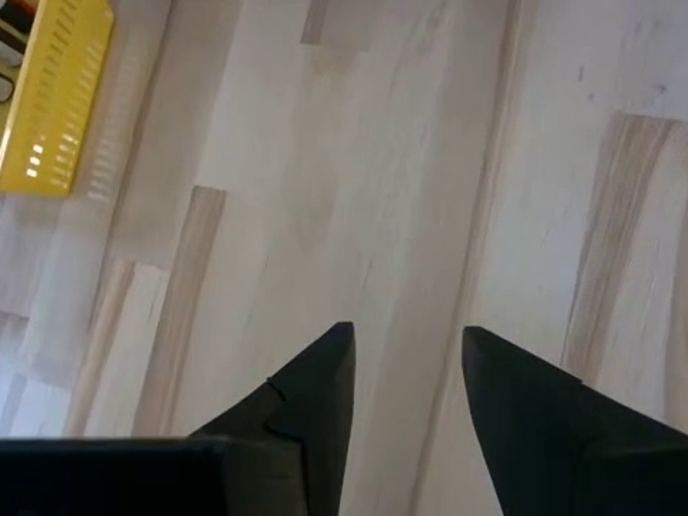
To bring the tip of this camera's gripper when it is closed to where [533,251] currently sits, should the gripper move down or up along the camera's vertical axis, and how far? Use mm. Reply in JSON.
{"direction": "up", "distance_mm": 23}

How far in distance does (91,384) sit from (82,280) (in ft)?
0.20

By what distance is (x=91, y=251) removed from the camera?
0.29 meters

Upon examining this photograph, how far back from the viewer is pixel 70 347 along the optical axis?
0.926 ft

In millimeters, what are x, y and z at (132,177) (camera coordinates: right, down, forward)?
(-129, -49, 289)

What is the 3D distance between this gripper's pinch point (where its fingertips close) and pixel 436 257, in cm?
13.8

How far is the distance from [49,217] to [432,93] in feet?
0.81

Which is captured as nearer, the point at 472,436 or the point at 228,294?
the point at 472,436

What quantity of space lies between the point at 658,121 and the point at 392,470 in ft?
0.73

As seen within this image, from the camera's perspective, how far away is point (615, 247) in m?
0.22

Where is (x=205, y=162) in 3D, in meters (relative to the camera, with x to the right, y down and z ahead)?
(-0.081, -0.056, 0.279)

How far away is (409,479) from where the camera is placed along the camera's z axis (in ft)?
0.75

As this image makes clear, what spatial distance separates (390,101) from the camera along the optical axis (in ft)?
0.85

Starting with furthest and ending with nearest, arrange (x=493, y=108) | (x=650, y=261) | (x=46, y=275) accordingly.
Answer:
(x=46, y=275) > (x=493, y=108) > (x=650, y=261)

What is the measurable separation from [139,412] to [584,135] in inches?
11.20

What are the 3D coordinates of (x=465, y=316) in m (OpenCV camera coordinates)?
(0.062, 0.030, 0.234)

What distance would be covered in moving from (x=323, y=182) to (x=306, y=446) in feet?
0.69

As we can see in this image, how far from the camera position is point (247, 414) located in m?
0.07

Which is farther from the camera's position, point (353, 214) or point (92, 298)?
point (92, 298)

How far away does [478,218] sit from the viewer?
9.40 inches

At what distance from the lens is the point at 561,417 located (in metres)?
0.06

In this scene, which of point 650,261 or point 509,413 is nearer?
point 509,413

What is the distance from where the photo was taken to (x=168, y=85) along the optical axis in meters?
0.29

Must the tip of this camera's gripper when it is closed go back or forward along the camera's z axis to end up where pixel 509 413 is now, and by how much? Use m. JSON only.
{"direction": "back", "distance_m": 0.032}

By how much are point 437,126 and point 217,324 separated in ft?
0.54

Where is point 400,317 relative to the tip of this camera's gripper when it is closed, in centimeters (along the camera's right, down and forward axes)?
(1.4, 1.1, 13.2)

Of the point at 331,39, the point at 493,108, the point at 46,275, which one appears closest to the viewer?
the point at 493,108
